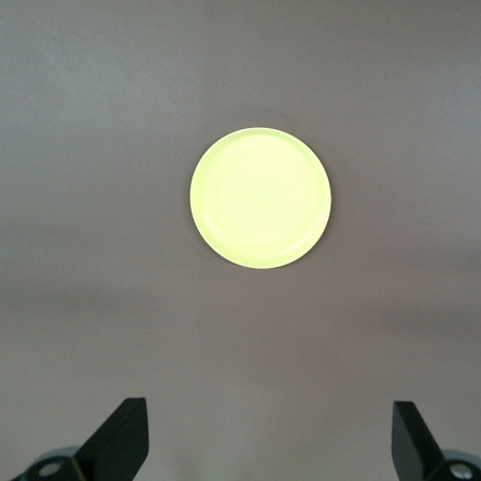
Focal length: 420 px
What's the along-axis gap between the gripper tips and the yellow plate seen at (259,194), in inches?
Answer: 16.1 in
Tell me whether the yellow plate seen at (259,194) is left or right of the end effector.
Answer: left
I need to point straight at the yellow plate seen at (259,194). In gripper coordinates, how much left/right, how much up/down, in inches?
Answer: left: 1.6 in, up: 4.0 in
